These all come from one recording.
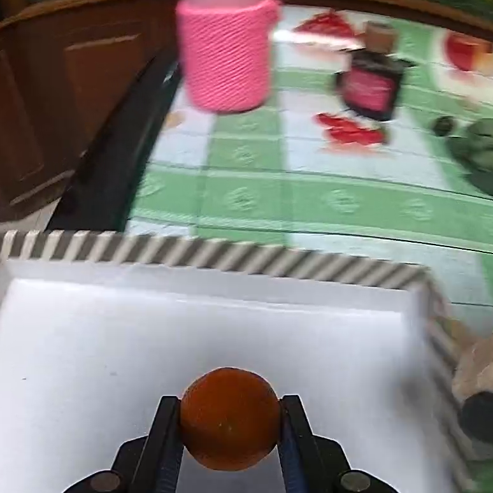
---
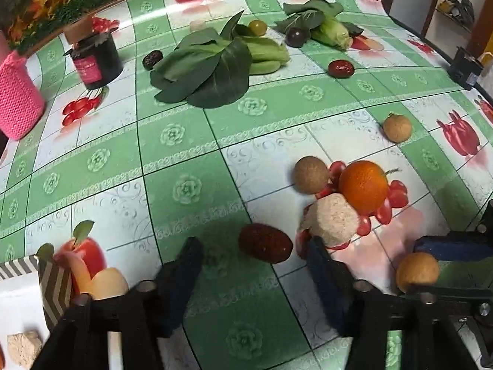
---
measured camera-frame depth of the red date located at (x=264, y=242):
112 millimeters
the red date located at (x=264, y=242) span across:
19 millimeters
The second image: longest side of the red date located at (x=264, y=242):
29 millimeters
